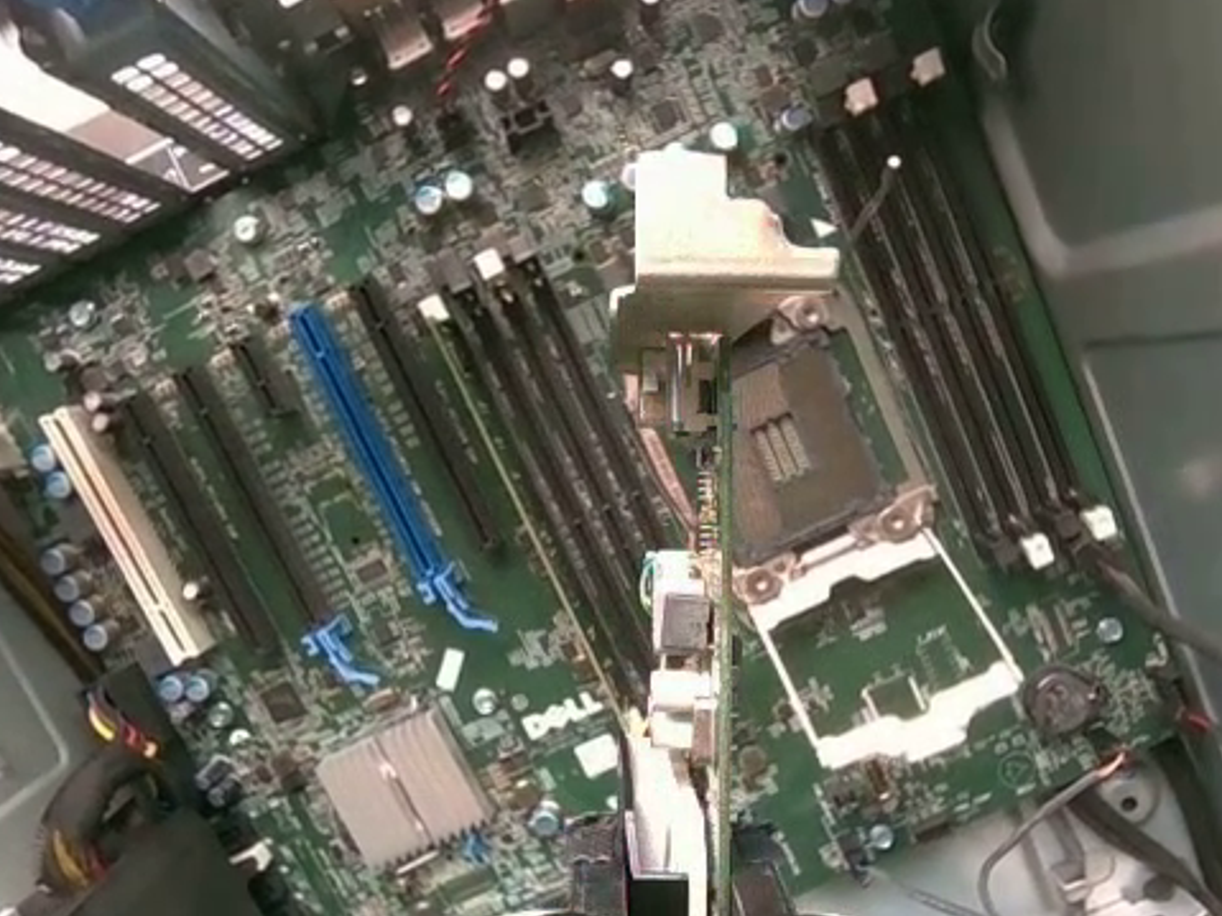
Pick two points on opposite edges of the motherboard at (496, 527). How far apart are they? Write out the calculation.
Real size ≈ 30.7 cm
Opposite edges: (152, 681), (1036, 288)
Apparent size = √((1036 − 152)² + (681 − 288)²) = 967 px
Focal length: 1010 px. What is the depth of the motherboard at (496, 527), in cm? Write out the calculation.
Depth = focal length × real size / apparent size = 1010 × 30.7 / 967 = 32.1 cm
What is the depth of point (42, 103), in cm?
21.0
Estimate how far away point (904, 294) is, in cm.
30.7
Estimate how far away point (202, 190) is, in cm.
29.6
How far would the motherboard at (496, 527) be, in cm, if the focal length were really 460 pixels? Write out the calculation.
Depth = focal length × real size / apparent size = 460 × 30.7 / 967 = 14.6 cm
